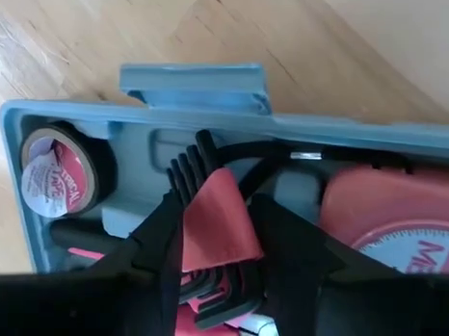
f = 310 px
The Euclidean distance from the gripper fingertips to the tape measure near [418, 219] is 6 cm.
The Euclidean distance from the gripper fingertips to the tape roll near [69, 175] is 7 cm.
